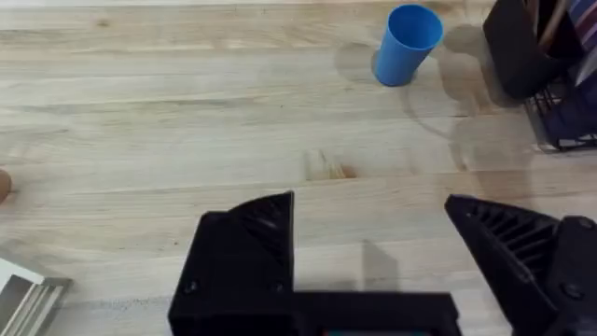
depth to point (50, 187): 18 in
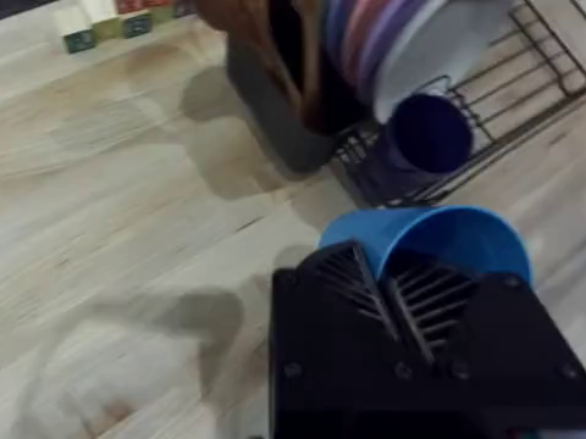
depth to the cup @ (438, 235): 8 in
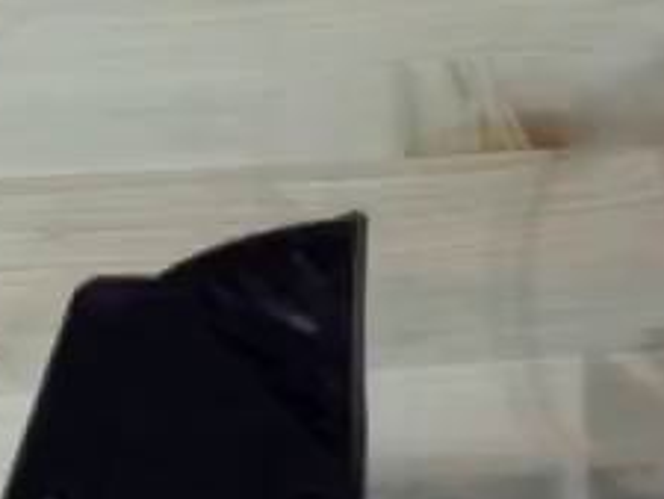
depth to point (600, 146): 19 in
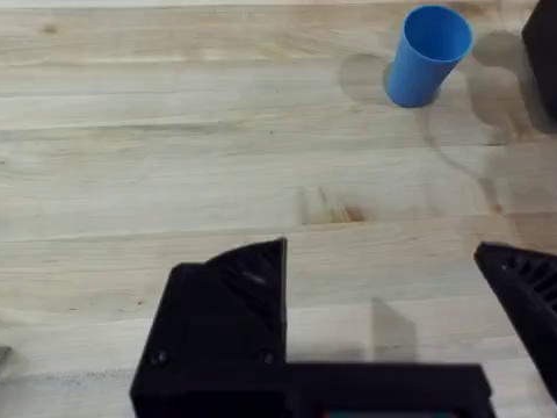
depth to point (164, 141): 20 in
